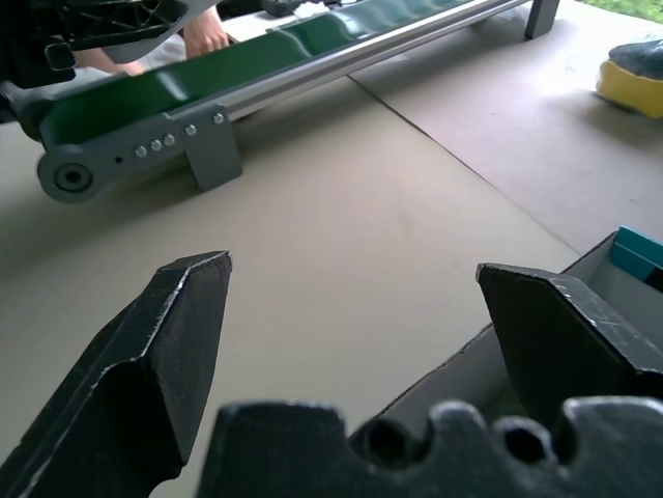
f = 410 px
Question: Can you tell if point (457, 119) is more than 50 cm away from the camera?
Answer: No.

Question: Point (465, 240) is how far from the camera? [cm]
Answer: The camera is 27.5 cm from point (465, 240).

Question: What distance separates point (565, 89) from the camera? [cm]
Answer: About 40.5 cm from the camera.

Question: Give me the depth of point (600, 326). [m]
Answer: The camera is 0.064 m from point (600, 326).

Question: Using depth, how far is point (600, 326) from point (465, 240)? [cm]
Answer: 21.7 cm or so.

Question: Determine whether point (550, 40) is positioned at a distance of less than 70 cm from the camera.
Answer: Yes.

